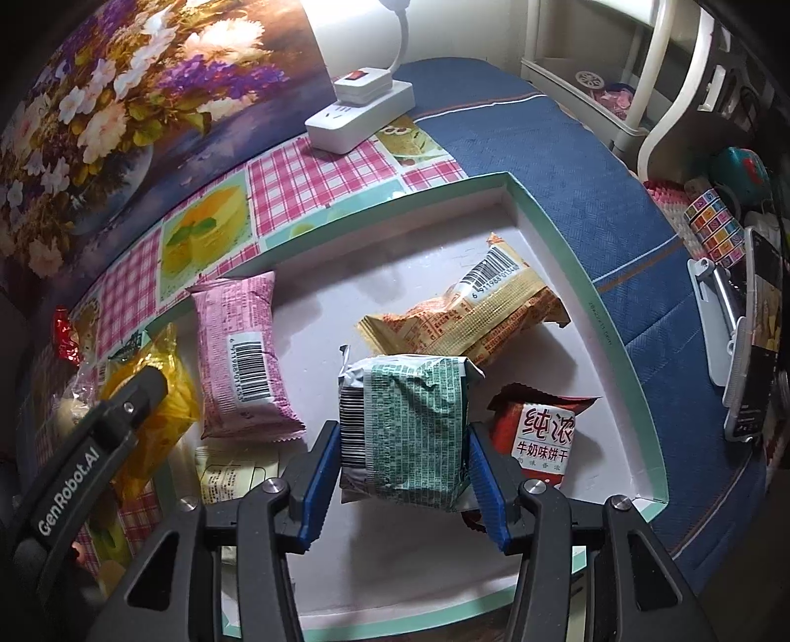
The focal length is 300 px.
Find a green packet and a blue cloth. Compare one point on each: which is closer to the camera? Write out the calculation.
Green packet: pixel (404, 440), depth ≈ 11.0 cm
Blue cloth: pixel (621, 237), depth ≈ 18.2 cm
Depths: 11.0 < 18.2
Closer to the camera: green packet
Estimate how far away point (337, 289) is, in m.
0.19
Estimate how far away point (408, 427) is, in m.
0.11
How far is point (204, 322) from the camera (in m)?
0.15
